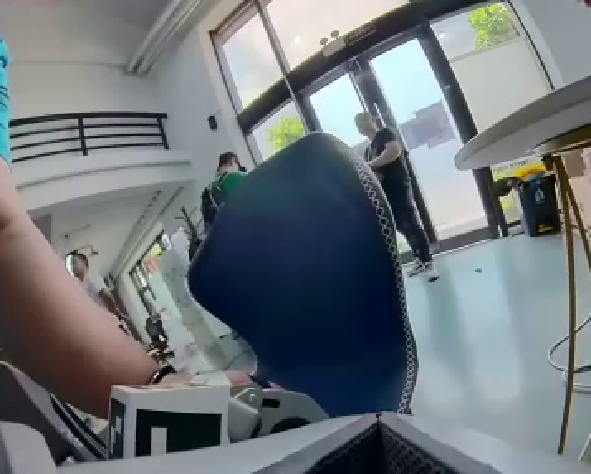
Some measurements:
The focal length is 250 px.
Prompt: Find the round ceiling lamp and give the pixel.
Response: I can't find the round ceiling lamp in this picture.

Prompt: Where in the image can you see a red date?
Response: I can't answer that: there isn't a red date in the photo.

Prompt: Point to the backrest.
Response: <302, 285>

